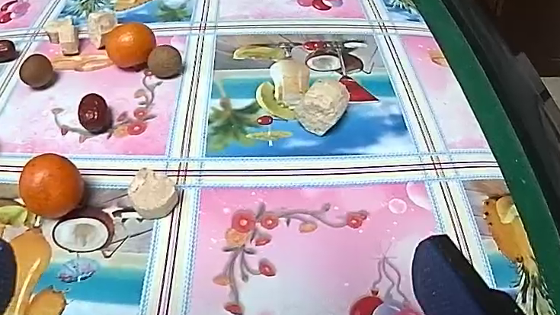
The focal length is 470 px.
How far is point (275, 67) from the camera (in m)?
0.325
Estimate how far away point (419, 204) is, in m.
0.226
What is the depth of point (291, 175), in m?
0.251
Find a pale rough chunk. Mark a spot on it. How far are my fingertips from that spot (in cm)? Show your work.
Where the fingertips would meet: pixel (216, 236), depth ≈ 12.9 cm
Pale rough chunk: pixel (325, 101), depth ≈ 26.1 cm
Ahead = object depth - fingertip depth = 26.1 - 12.9 = 13.2 cm
Right of the fingertips ≈ 6.3 cm
Down from the fingertips ≈ -4.0 cm
Distance = √(ahead² + right² + down²) = √(13.2² + 6.3² + (-4.0)²) = 15.2 cm
